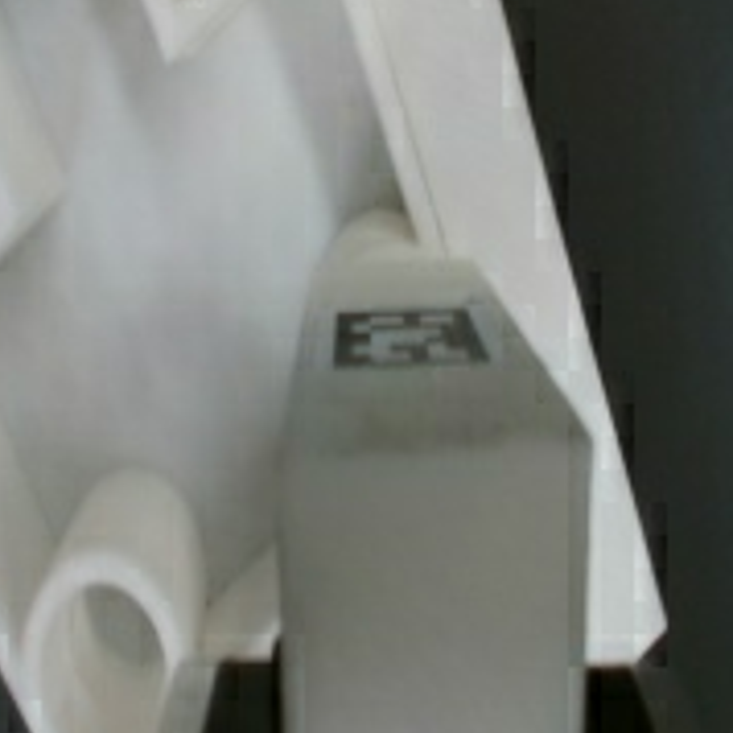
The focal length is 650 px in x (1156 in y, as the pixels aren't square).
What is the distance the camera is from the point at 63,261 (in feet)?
0.485

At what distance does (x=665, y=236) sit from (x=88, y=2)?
0.135 meters

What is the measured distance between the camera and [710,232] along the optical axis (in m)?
0.158

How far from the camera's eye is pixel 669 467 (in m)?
0.168

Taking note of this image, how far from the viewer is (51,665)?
0.142 meters

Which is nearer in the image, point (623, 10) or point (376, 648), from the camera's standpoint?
point (376, 648)

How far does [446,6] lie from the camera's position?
11.7 cm

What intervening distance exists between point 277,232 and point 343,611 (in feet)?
0.308

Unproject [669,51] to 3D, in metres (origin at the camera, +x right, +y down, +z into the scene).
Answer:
(0.070, -0.041, 0.150)

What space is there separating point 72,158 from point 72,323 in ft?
0.069

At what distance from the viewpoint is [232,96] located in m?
0.145

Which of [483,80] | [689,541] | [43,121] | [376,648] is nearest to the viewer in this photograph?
[376,648]

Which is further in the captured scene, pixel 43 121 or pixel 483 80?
pixel 43 121

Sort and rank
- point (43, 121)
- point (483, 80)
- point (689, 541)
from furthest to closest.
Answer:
point (689, 541) > point (43, 121) > point (483, 80)

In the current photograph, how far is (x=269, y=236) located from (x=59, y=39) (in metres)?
0.050

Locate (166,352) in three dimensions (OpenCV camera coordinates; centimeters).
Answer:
(-4.7, -0.2, 15.3)

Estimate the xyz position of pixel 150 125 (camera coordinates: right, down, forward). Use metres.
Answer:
(-0.048, -0.030, 0.144)

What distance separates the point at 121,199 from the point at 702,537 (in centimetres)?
15.3

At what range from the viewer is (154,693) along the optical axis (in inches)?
5.96

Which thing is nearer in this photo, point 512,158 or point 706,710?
point 512,158

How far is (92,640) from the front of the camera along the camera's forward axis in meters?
0.157

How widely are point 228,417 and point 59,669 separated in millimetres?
47

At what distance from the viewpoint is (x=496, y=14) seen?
118mm
